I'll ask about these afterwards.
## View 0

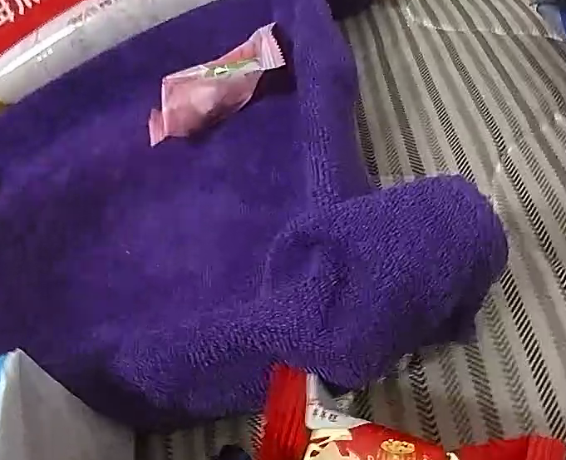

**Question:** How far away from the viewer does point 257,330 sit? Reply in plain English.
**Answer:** That's 4.4 inches.

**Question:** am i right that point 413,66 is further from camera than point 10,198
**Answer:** No.

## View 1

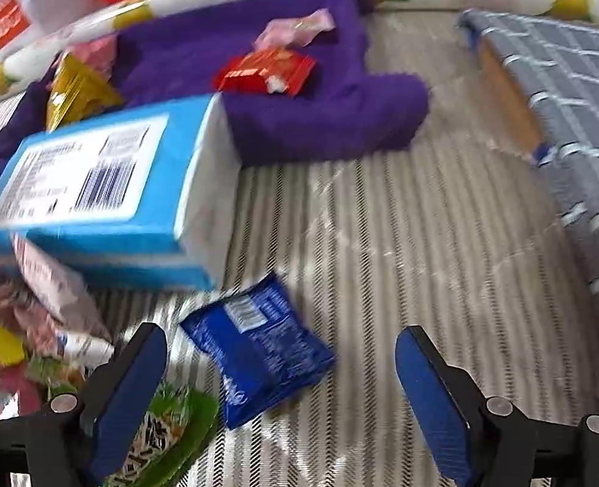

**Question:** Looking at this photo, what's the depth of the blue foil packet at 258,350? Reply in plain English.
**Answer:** 5.8 inches, roughly.

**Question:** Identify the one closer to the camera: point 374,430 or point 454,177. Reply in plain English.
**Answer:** Point 374,430 is nearer the lens.

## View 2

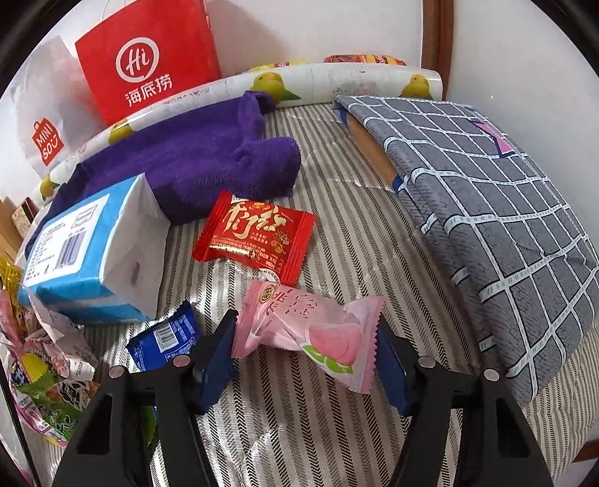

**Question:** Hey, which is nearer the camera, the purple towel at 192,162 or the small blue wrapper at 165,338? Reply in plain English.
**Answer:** Going with the small blue wrapper.

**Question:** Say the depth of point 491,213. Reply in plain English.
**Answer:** Looks like 4.7 inches.

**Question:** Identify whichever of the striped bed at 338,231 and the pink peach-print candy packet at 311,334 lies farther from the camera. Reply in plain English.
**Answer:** The striped bed is farther.

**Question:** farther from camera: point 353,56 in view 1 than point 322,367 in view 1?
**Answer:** Yes.

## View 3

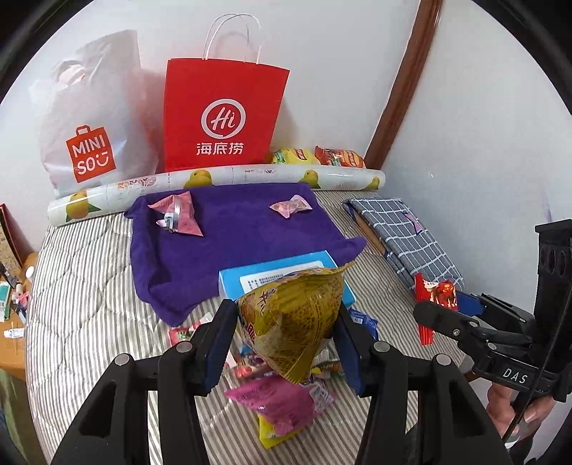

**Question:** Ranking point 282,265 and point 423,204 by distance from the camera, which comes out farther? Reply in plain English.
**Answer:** I'd go with point 423,204.

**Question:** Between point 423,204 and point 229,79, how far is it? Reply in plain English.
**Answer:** Approximately 26.7 inches.

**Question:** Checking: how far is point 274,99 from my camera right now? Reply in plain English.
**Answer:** Depth: 14.1 inches.

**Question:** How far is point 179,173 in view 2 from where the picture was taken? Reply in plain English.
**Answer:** The depth is 9.1 inches.

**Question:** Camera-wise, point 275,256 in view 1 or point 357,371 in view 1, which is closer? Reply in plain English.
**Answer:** Point 357,371 in view 1 is the nearer one.

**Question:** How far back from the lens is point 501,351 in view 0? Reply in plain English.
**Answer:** 4.9 inches.

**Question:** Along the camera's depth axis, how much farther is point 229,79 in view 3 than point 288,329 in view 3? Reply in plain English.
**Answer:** Depth difference is 8.1 inches.

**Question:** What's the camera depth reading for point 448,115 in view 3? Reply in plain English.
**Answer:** About 17.4 inches.

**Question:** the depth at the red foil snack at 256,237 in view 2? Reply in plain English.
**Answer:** About 5.5 inches.

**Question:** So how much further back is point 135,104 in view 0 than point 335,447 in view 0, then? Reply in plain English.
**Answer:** Point 135,104 in view 0 is farther by 6.8 inches.

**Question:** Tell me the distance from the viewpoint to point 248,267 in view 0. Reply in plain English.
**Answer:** I'd estimate 6.6 inches.

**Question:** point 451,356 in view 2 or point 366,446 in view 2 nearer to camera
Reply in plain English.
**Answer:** Point 366,446 in view 2, I think.

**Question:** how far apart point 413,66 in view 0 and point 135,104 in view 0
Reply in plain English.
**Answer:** Around 5.9 inches, point to point.

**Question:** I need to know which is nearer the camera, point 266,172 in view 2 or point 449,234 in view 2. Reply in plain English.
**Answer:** Point 449,234 in view 2 is nearer the lens.

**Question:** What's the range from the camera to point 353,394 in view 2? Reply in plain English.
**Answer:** Somewhere near 3.8 inches.

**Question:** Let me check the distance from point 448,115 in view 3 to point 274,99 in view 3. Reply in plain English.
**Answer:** The distance is about 21.8 inches.

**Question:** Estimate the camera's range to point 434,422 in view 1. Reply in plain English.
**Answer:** About 3.2 inches.

